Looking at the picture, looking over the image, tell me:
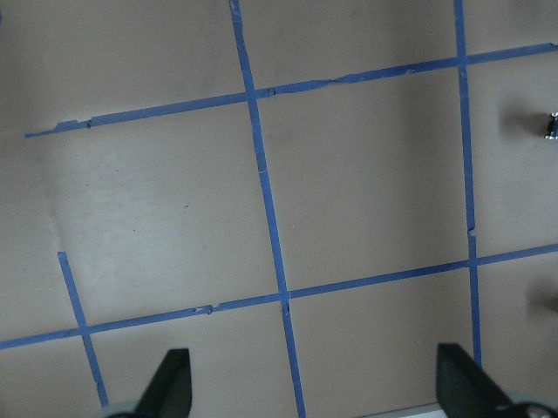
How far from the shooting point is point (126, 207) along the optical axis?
46.5 centimetres

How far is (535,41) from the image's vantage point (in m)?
0.448

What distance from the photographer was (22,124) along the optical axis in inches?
17.26

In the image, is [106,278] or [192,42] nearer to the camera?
[192,42]

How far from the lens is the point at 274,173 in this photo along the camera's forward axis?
0.465 metres

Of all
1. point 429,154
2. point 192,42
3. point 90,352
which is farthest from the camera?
point 90,352

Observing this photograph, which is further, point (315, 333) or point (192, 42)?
point (315, 333)

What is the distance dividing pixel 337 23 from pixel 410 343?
39.8 cm

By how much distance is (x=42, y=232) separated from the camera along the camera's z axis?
0.465 metres

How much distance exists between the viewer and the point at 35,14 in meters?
0.415

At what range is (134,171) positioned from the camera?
1.498 ft

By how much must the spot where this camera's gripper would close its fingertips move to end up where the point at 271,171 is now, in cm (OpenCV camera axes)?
(-2.2, -10.1, 30.5)

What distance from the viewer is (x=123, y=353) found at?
50.5cm

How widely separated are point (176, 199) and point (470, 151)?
345mm

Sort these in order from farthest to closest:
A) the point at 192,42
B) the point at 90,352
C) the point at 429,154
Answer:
the point at 90,352
the point at 429,154
the point at 192,42

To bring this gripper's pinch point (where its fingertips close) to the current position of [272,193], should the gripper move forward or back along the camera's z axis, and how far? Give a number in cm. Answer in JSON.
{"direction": "forward", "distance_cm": 31.0}

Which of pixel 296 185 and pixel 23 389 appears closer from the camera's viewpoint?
pixel 296 185

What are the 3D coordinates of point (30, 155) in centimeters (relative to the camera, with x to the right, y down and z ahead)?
(-27.7, -5.9, 44.6)

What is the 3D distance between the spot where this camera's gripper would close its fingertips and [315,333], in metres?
0.369

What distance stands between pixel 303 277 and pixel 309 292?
2.1 centimetres

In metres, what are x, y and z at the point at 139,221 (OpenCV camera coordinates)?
(-0.163, 0.015, 0.469)

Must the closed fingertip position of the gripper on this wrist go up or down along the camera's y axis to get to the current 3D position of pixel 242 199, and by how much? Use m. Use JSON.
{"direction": "up", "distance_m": 0.068}

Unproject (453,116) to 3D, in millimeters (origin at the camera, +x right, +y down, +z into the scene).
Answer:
(197, -106, 462)

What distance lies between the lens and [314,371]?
20.69 inches

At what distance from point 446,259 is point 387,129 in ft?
0.589

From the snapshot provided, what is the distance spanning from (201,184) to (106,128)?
0.389 feet

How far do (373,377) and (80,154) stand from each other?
45.2 cm
